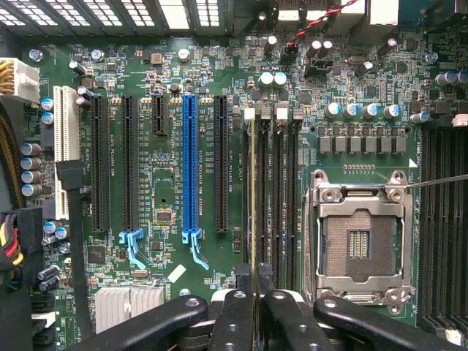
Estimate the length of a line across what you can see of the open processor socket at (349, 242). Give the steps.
Real span: about 7.6 cm
Endpoints: (303, 242), (412, 242)
Span in the image = 412 - 303 = 109 px
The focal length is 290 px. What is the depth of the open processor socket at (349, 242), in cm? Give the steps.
Distance = focal length * real span / span in the image = 290 * 7.6 / 109 = 20.2 cm
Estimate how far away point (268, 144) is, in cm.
19.5
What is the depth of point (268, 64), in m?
0.20
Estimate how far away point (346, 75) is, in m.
0.20
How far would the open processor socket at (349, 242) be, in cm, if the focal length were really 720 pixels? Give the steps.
Distance = focal length * real span / span in the image = 720 * 7.6 / 109 = 50.2 cm
